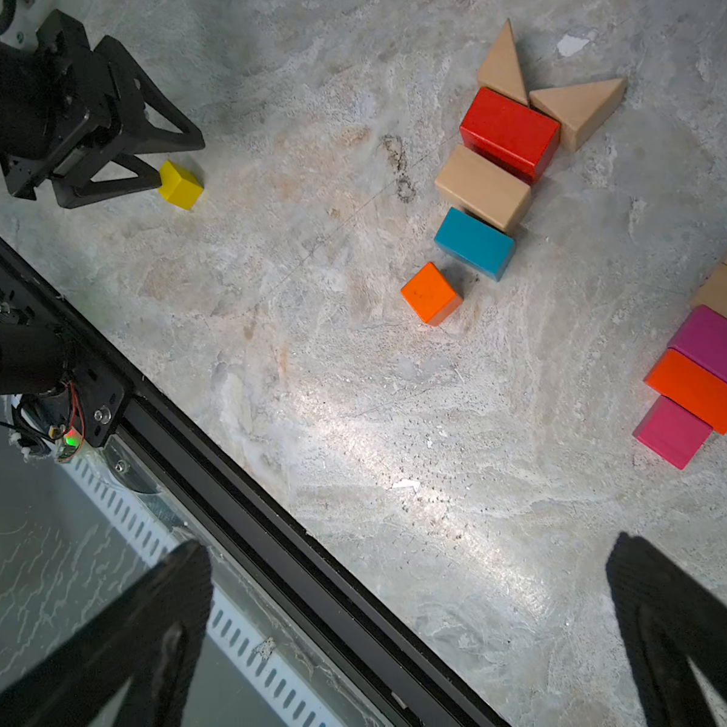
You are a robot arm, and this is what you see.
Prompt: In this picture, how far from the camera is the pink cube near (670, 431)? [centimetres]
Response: 25.1 centimetres

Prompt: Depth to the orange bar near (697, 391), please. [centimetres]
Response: 24.8 centimetres

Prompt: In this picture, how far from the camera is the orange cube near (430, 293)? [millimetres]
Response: 292 millimetres

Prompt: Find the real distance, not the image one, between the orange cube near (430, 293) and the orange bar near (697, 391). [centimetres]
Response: 17.6 centimetres

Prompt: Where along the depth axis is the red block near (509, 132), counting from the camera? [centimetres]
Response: 27.6 centimetres

